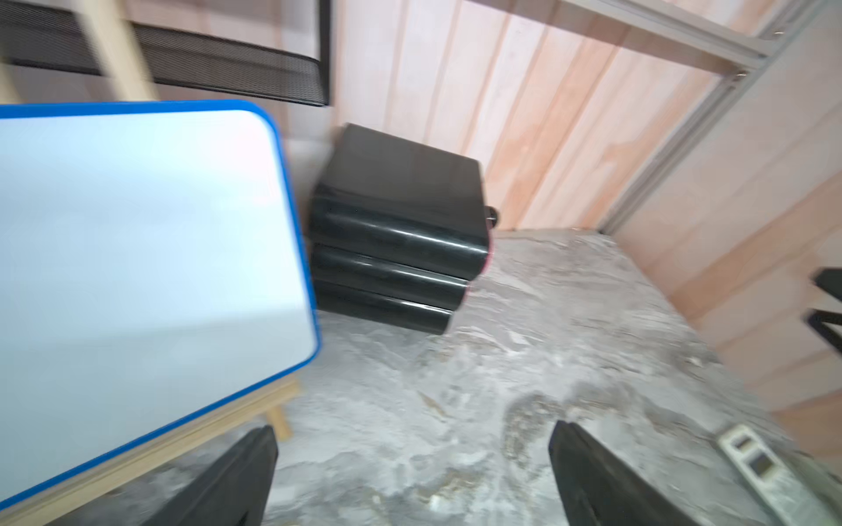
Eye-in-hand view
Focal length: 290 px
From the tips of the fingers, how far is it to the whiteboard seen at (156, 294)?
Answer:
~6.9 inches
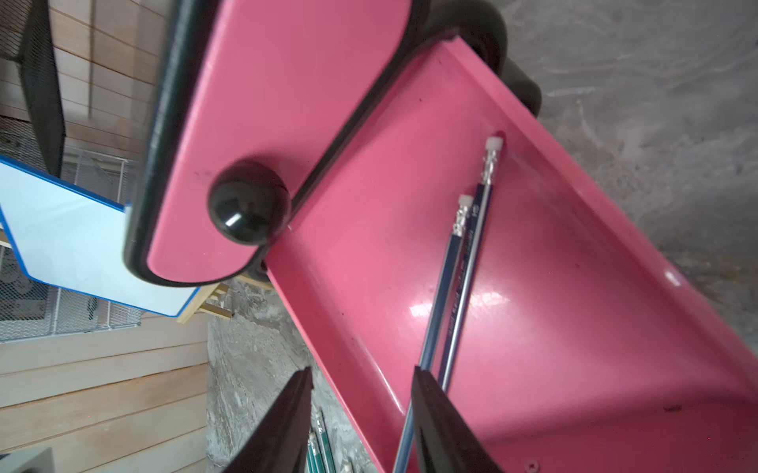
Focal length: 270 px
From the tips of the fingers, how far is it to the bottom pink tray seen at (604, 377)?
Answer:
~4.4 inches
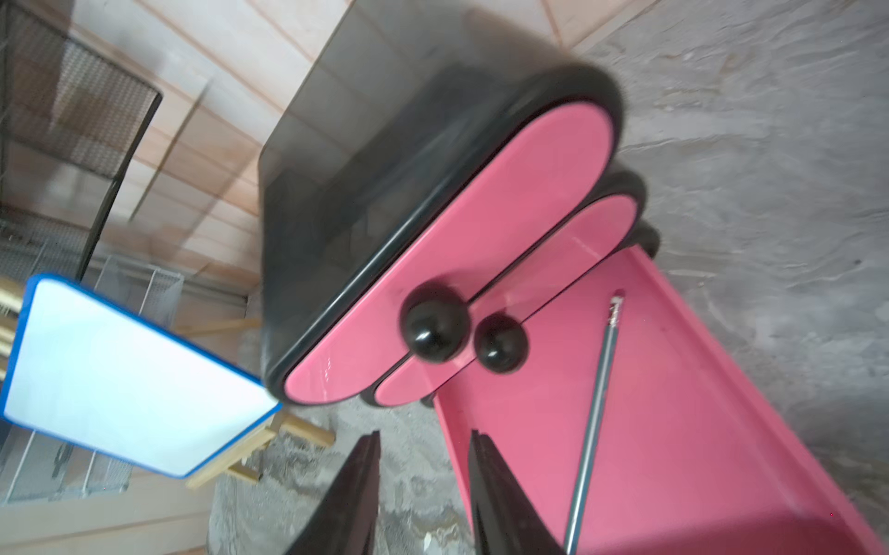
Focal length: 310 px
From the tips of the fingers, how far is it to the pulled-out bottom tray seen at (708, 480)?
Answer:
~6.8 inches
